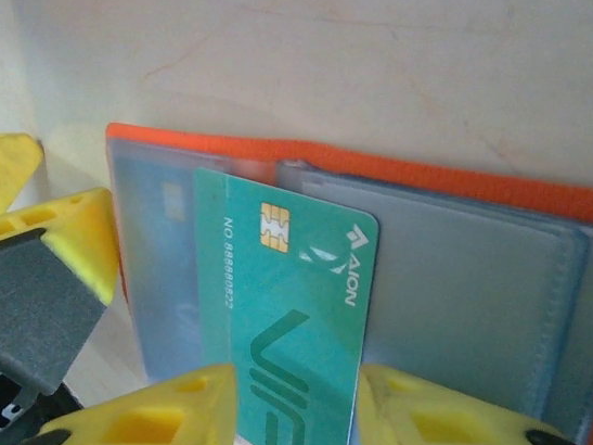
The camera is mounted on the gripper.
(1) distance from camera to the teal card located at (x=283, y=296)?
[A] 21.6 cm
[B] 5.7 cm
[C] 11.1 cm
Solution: [C]
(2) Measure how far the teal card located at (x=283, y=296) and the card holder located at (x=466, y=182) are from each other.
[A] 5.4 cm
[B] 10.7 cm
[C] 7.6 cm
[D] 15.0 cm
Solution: [A]
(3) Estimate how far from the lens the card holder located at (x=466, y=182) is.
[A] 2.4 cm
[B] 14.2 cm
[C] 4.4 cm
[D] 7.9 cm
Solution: [D]
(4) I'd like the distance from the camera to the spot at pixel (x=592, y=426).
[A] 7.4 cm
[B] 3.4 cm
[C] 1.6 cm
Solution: [A]
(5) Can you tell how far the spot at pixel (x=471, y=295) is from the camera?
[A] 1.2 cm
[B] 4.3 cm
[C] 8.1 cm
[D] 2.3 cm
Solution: [C]
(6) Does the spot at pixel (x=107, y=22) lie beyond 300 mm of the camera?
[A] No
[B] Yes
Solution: [A]
